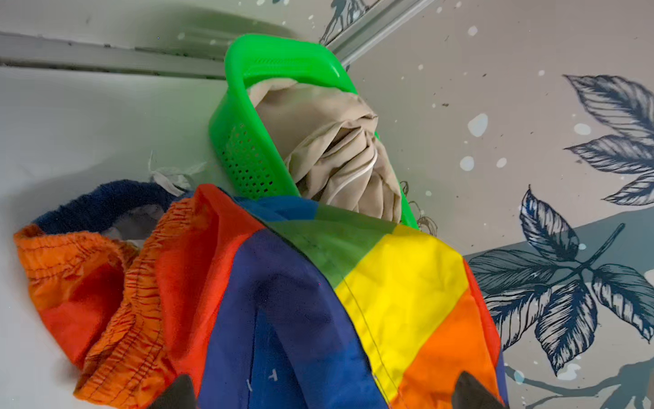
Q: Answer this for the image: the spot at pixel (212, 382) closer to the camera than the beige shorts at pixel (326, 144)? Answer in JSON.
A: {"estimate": true}
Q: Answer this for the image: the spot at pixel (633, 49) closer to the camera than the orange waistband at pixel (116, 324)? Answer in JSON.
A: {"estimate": false}
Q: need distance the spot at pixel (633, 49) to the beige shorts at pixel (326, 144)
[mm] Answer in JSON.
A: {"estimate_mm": 427}
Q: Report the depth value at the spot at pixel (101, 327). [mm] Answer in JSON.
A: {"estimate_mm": 198}
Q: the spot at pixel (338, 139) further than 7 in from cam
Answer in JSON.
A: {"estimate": true}
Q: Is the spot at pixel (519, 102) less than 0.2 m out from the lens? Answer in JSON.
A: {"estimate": false}
